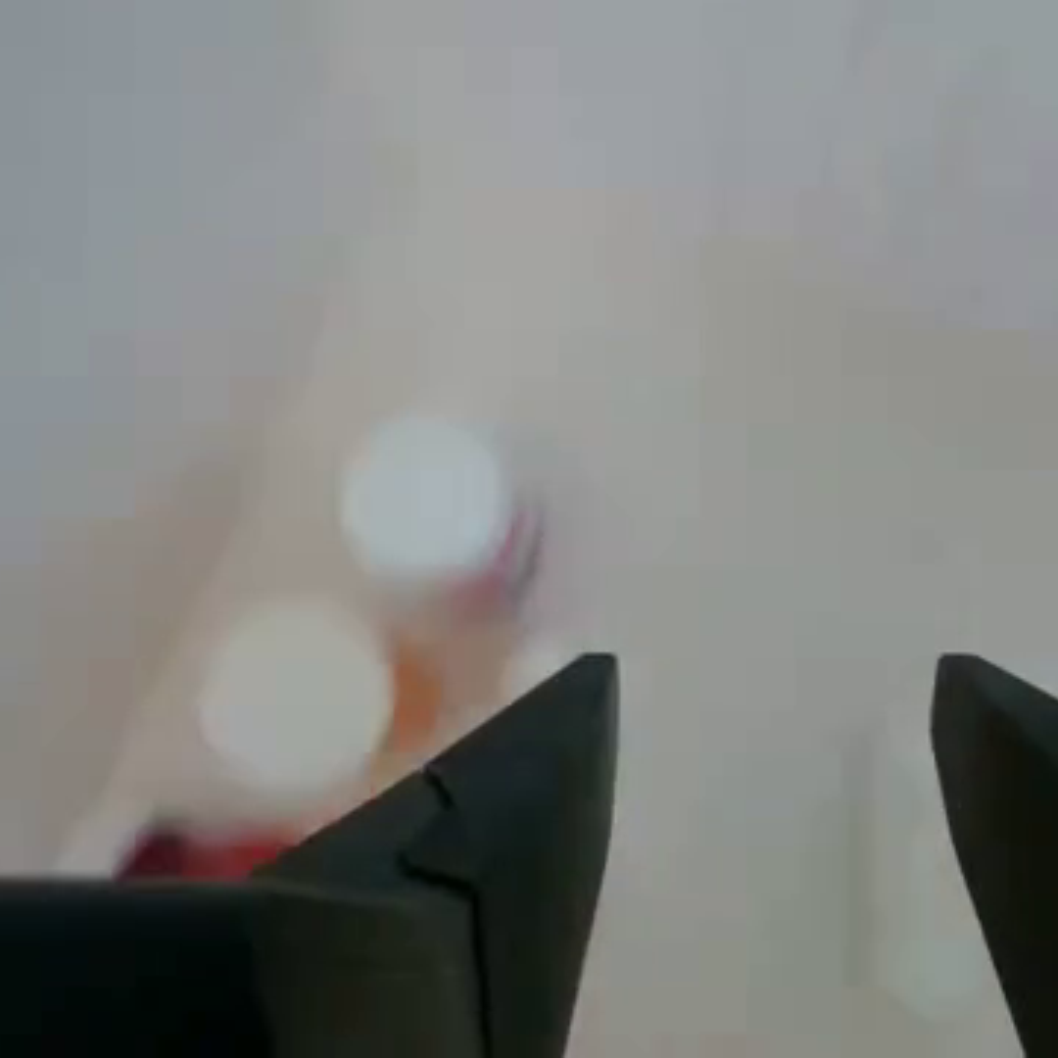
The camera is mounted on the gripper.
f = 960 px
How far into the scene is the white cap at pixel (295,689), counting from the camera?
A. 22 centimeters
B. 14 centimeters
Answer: A. 22 centimeters
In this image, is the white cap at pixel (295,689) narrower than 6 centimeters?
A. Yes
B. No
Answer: A. Yes
